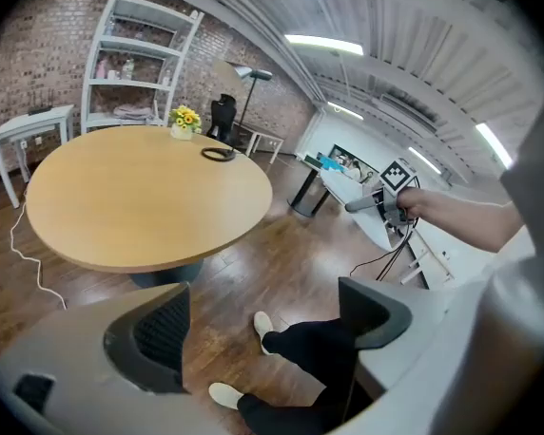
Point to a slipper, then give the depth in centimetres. (359,204), 35cm
